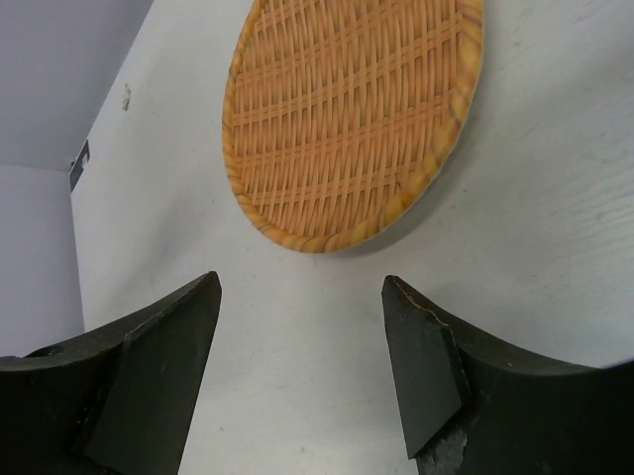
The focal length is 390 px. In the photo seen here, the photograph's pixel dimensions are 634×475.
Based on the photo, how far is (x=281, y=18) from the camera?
233mm

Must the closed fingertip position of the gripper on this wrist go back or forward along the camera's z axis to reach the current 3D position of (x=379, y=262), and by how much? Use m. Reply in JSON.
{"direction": "forward", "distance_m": 0.049}

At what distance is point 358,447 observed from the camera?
20.7 centimetres

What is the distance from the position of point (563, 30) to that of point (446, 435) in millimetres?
149

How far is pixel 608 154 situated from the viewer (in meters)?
0.131

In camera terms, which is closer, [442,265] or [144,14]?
[442,265]

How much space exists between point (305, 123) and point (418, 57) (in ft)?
0.256

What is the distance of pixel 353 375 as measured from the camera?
210mm

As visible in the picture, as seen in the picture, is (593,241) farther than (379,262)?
No

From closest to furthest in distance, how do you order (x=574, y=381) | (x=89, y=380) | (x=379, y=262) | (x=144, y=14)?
(x=574, y=381) < (x=89, y=380) < (x=379, y=262) < (x=144, y=14)

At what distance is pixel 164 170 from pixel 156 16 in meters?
0.175

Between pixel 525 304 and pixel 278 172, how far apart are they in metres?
0.152

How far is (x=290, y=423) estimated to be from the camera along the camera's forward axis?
24.4cm

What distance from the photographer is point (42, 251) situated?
0.606 metres

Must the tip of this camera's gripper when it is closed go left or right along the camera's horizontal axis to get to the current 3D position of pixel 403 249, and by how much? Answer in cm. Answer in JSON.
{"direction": "right", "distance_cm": 4.8}

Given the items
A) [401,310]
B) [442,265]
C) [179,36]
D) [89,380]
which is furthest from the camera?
[179,36]

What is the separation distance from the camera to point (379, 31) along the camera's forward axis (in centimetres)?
18.5

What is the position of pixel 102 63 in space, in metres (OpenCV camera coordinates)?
(-0.288, -0.241, 0.514)

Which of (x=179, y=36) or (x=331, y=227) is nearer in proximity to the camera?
(x=331, y=227)

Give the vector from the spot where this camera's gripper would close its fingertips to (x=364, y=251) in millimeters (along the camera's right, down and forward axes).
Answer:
(31, -12, 56)

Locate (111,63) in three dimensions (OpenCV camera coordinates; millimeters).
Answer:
(-278, -243, 518)

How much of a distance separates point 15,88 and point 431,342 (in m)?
0.642

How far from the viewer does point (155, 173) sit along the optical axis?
39.9cm

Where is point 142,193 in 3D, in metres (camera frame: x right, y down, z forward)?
(-0.191, -0.055, 0.421)

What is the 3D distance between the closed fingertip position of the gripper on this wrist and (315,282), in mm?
82

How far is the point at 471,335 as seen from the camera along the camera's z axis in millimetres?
89

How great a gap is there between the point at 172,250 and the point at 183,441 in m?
0.275
